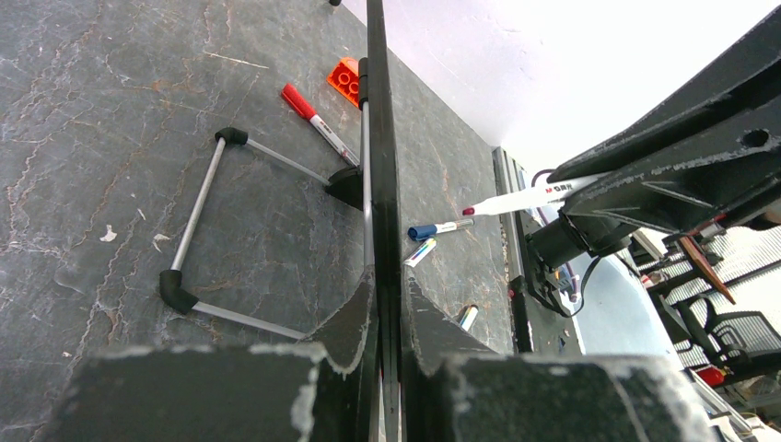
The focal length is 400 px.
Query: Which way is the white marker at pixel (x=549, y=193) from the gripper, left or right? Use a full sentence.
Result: Relative to my fingers, the white marker at pixel (x=549, y=193) is on my right.
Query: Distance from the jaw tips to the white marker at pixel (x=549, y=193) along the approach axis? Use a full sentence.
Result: The approach depth from the fingertips to the white marker at pixel (x=549, y=193) is about 2.0 inches.
